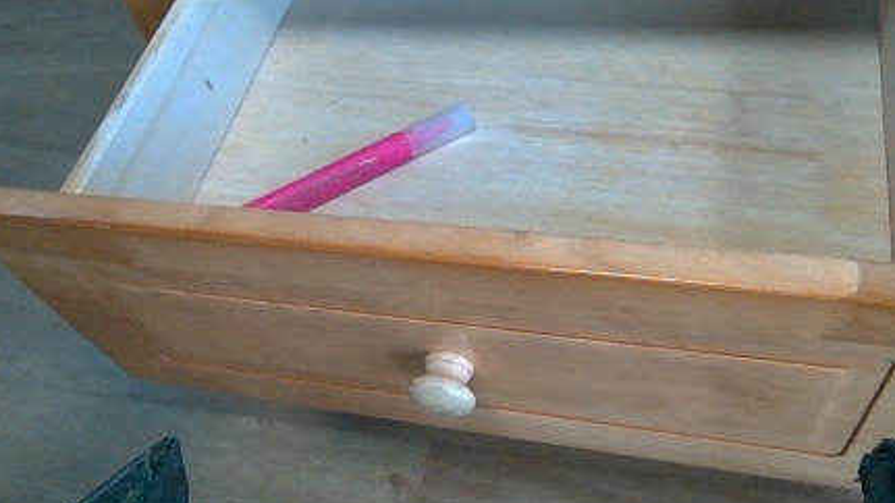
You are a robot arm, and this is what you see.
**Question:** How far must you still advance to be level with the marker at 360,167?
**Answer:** 31.2 cm

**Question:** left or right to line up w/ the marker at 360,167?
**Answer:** left

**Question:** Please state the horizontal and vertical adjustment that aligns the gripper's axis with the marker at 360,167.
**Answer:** 5.1 cm to the left / 9.2 cm down

